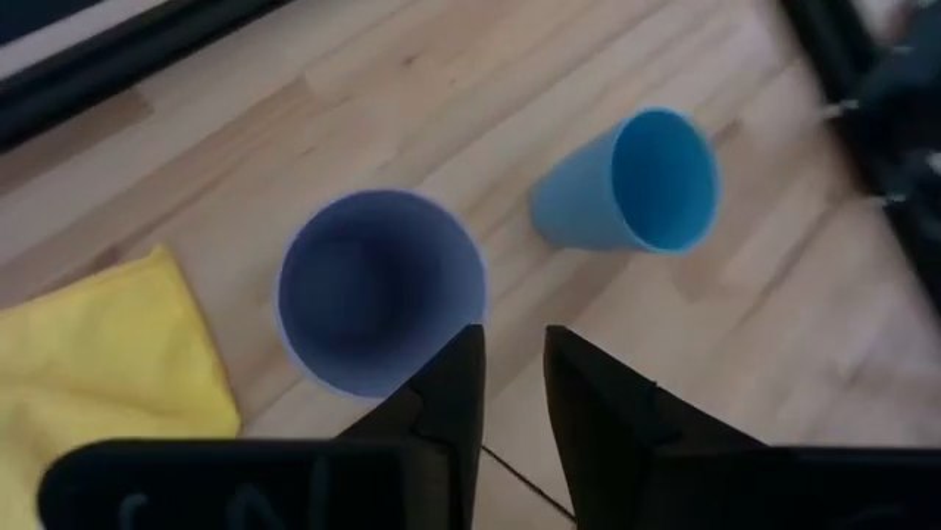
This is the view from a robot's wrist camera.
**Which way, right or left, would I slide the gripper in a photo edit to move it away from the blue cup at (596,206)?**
left

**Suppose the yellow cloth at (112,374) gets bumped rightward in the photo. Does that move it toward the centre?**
yes

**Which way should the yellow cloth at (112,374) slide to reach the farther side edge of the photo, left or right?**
right

